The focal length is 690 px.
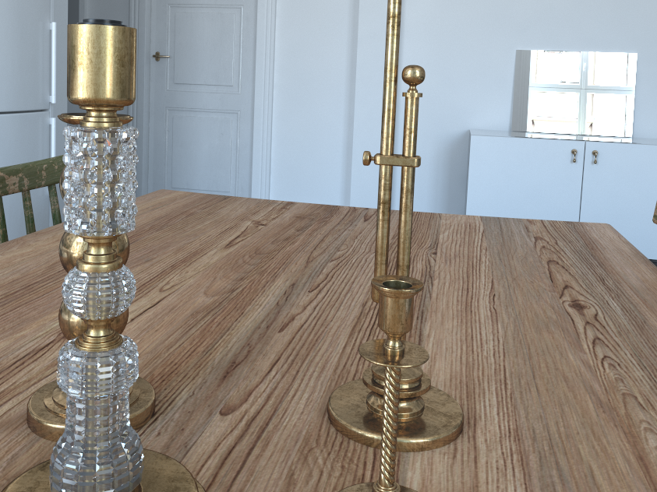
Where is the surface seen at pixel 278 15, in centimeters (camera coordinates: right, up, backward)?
(-33, 152, -437)

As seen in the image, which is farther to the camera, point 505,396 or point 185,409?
point 505,396

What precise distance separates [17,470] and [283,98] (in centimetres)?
415

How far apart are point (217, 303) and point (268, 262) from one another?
0.68ft

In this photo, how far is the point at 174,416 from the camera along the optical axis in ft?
1.93

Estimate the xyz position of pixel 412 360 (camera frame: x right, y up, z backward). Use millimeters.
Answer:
(49, -66, -419)

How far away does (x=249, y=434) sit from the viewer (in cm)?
56

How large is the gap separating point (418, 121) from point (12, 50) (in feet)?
8.27

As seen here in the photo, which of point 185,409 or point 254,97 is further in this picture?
point 254,97

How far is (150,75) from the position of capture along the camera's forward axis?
4683mm

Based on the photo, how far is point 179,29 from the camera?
4.57 meters

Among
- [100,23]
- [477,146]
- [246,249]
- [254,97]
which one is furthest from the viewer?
[254,97]

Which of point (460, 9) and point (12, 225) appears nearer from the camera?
point (12, 225)

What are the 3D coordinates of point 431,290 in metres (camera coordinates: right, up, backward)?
(0.14, -0.06, -0.96)

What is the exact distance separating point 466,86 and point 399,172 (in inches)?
27.5

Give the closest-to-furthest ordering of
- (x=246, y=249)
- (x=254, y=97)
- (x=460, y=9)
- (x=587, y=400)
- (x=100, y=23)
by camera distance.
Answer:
(x=100, y=23) < (x=587, y=400) < (x=246, y=249) < (x=460, y=9) < (x=254, y=97)

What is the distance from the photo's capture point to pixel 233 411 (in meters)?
0.60

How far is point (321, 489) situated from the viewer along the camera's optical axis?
50 cm

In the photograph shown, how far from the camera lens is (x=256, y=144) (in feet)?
15.0

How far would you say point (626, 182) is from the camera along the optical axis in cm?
369

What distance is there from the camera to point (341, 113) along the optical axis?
4.45 metres

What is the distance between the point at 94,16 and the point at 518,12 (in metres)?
2.87

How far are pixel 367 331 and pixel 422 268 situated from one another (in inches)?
11.6
